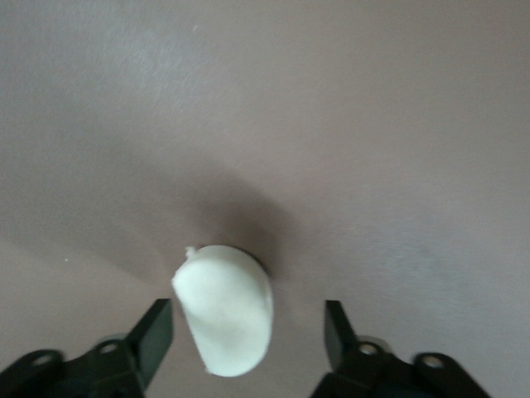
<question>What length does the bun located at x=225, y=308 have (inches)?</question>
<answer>2.7</answer>
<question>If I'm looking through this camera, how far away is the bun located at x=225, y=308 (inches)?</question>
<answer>6.2</answer>
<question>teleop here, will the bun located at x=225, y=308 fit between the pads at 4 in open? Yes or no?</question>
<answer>yes</answer>
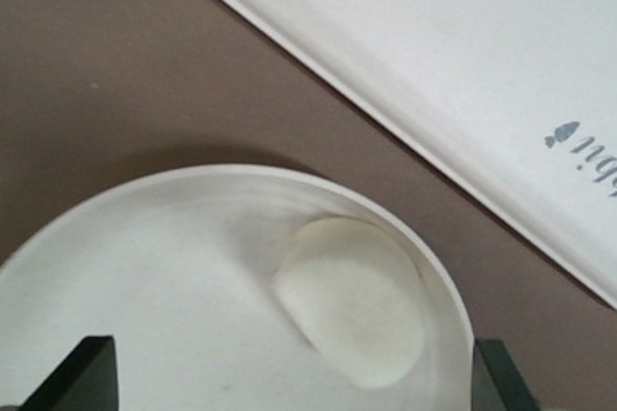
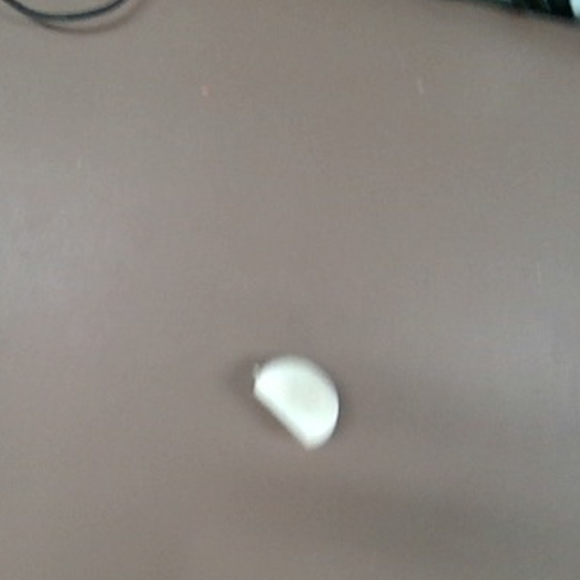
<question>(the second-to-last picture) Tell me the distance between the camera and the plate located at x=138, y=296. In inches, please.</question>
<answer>9.2</answer>
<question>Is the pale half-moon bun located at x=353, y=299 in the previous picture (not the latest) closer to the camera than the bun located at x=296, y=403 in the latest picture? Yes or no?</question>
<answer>yes</answer>
